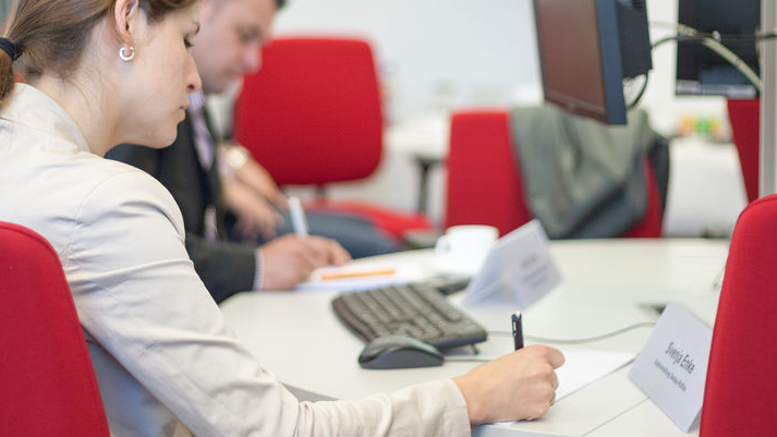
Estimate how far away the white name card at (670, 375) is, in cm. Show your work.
Edges: (710, 326), (661, 411)
Physical size: about 11.4 cm
Size in the image = sqrt((710 - 661)^2 + (411 - 326)^2) = 98 px
Focal length: about 1100 px
Distance = focal length * physical size / size in the image = 1100 * 11.4 / 98 = 128.0 cm
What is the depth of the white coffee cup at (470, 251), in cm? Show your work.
Edges: (435, 244), (494, 244)
Physical size: about 10.9 cm
Size in the image = 494 - 435 = 59 px
Distance = focal length * physical size / size in the image = 1100 * 10.9 / 59 = 203.2 cm
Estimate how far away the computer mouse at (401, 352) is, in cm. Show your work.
Edges: (357, 359), (444, 356)
Physical size: about 11.2 cm
Size in the image = sqrt((444 - 357)^2 + (359 - 356)^2) = 87 px
Distance = focal length * physical size / size in the image = 1100 * 11.2 / 87 = 141.6 cm
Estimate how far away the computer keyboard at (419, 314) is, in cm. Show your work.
Edges: (333, 312), (483, 327)
Physical size: about 22.2 cm
Size in the image = sqrt((483 - 333)^2 + (327 - 312)^2) = 151 px
Distance = focal length * physical size / size in the image = 1100 * 22.2 / 151 = 161.7 cm
